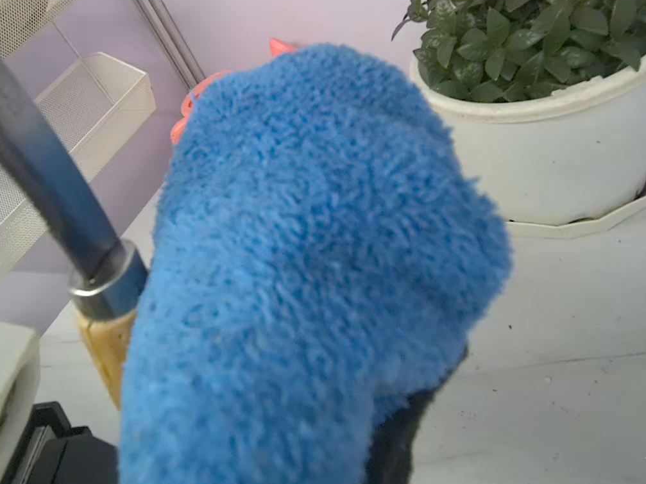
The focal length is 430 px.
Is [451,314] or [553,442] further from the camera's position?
[553,442]

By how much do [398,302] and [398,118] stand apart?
0.100ft

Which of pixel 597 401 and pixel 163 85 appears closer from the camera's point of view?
pixel 597 401

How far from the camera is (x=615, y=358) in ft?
1.134

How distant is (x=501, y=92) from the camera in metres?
0.321

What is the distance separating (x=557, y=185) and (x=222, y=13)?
0.504m

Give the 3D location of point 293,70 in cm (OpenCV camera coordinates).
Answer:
(-0.6, -2.9, 7.6)

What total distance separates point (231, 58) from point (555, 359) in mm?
583

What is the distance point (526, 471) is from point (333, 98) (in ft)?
1.029

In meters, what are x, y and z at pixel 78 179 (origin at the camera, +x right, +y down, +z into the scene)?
(-0.046, -0.011, 0.073)

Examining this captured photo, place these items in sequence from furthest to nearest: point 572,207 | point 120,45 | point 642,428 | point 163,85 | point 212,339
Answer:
point 163,85
point 120,45
point 572,207
point 642,428
point 212,339

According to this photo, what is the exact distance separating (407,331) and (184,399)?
0.105 ft

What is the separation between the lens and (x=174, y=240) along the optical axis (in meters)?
0.064

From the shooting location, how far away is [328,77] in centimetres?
7.6

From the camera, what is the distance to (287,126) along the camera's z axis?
0.230ft

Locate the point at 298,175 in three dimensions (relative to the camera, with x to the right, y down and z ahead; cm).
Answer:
(-0.4, -0.9, 6.5)

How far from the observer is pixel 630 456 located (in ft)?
1.028

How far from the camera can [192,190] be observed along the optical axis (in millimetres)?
67

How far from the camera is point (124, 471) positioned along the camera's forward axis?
0.175ft

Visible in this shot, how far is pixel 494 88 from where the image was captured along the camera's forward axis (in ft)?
1.063

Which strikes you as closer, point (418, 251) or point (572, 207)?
point (418, 251)

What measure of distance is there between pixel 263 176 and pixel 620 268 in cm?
38.3

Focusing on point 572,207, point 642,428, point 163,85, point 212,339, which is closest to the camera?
point 212,339
